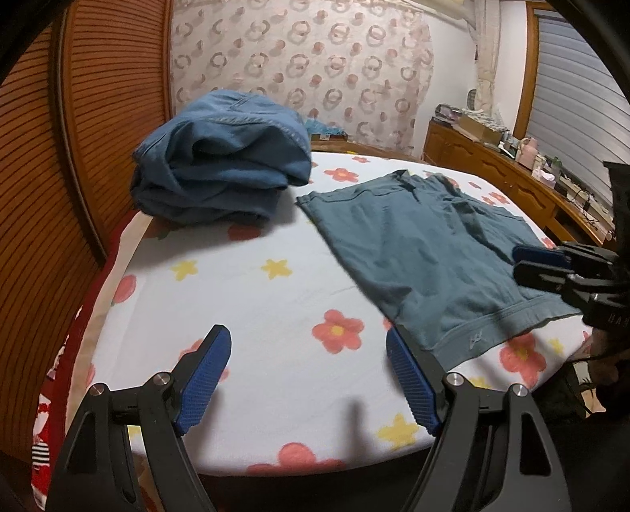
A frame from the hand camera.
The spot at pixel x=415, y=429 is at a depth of 11.3cm.
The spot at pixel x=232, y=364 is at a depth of 13.8cm.
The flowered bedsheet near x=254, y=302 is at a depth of 17.7cm.
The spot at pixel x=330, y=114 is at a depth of 185.5cm.
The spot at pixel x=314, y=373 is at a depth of 14.1cm.
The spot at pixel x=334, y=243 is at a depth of 23.0cm.
